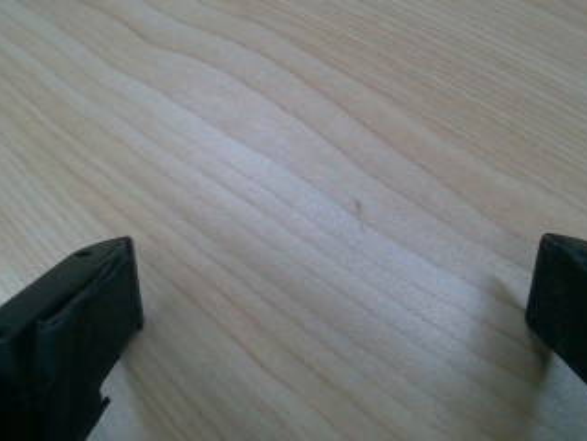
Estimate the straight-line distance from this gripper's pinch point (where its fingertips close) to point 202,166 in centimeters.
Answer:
4.3

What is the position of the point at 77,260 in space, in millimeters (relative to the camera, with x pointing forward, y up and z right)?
(71, -7, -38)

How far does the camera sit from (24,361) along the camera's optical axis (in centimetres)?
5.2

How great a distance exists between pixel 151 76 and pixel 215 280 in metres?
0.08

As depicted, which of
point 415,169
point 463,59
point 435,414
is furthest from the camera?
point 463,59

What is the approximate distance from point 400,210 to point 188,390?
0.07 m

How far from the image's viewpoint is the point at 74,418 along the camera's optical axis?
2.39 inches

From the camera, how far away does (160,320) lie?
97 mm

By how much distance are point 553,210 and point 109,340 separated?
11.4cm

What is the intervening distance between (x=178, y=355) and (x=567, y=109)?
13.6 cm

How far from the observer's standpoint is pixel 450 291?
0.326 ft

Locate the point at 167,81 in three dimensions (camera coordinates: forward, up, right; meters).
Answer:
(0.132, 0.046, -0.041)

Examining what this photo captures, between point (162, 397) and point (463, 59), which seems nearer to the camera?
point (162, 397)

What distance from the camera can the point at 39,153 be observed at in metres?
0.12

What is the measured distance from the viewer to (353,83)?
0.429 ft

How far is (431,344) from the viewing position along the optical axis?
9.4cm

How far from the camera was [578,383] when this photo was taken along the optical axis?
89mm

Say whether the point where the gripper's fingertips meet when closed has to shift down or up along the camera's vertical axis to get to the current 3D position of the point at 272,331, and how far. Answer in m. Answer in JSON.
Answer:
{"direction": "down", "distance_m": 0.020}

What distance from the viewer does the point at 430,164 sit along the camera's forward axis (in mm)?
116

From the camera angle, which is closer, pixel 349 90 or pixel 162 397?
pixel 162 397

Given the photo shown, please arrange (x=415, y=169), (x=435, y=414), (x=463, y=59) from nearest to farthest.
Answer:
(x=435, y=414) < (x=415, y=169) < (x=463, y=59)

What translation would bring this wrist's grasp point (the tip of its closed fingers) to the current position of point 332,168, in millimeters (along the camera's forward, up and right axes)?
(4, 22, 2)

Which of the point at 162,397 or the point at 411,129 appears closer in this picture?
the point at 162,397

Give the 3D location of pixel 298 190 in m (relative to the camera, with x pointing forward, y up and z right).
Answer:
(0.113, 0.009, 0.001)

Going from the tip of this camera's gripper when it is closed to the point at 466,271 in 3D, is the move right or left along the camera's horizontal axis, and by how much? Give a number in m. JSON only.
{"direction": "right", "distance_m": 0.035}

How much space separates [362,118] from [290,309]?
0.06 m
